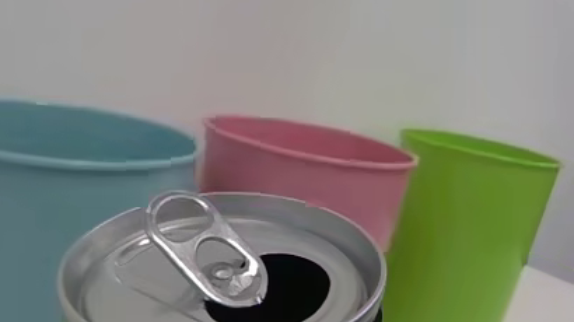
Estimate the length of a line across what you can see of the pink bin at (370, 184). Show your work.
True size: about 14.9 cm
Opposite edges: (206, 137), (401, 202)
Size in pixels = sqrt((401 - 206)^2 + (202 - 137)^2) = 206 px
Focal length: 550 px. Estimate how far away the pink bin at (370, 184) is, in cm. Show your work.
Distance = focal length * true size / size in pixels = 550 * 14.9 / 206 = 39.8 cm
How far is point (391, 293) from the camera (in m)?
0.586
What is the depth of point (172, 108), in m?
0.471
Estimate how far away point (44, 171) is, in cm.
24.4
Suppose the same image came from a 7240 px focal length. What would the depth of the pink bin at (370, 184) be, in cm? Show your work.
Distance = focal length * true size / size in pixels = 7240 * 14.9 / 206 = 523.7 cm
